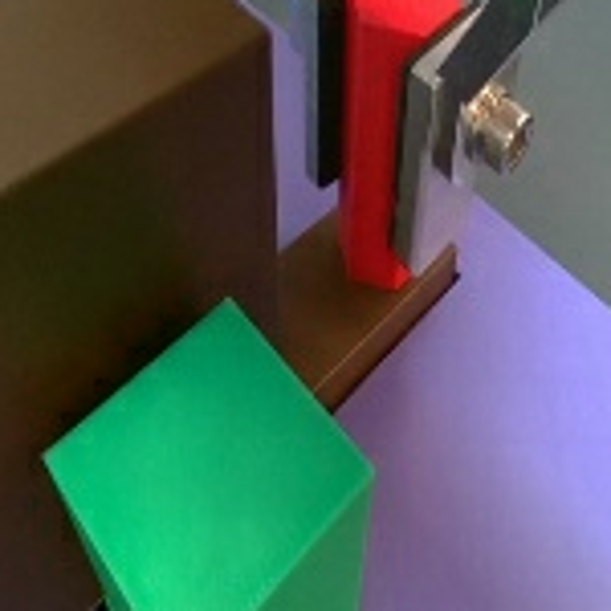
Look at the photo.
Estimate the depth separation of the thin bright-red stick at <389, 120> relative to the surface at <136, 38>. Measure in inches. Approximately 2.0 in.
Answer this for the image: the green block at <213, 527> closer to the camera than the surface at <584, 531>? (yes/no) yes
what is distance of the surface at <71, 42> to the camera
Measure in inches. It's 3.2 in away.
